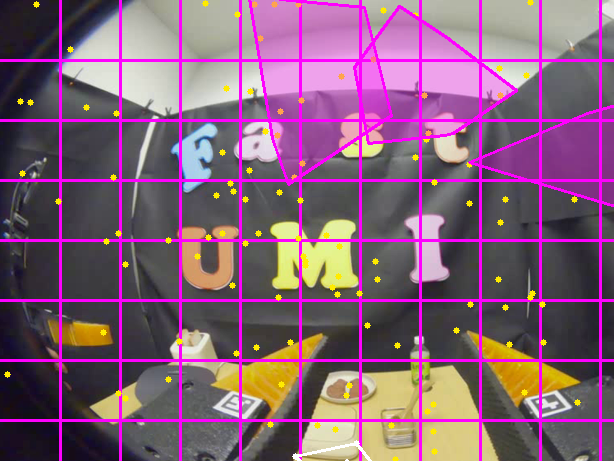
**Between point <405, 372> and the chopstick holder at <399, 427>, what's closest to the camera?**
the chopstick holder at <399, 427>

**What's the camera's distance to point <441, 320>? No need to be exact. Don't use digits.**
ninety-one centimetres

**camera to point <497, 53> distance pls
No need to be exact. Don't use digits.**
one hundred twenty-one centimetres

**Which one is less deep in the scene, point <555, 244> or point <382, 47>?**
point <555, 244>

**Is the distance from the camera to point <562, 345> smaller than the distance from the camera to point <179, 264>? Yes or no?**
yes

